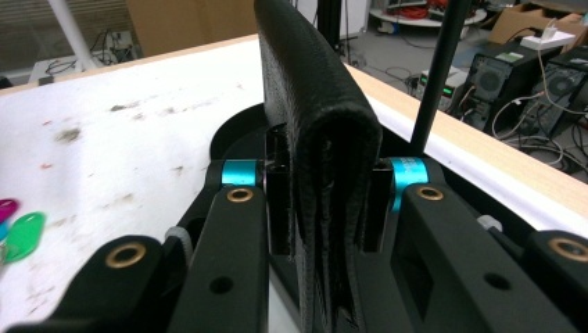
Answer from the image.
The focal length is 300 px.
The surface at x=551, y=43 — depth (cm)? The depth is 123.2 cm.
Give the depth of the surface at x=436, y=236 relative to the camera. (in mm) I'd say 61 mm.
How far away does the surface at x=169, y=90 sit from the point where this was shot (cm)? Estimated at 42.1 cm.
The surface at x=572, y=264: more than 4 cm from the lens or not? Yes
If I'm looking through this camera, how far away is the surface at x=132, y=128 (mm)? 347 mm or so.
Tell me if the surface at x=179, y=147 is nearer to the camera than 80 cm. Yes
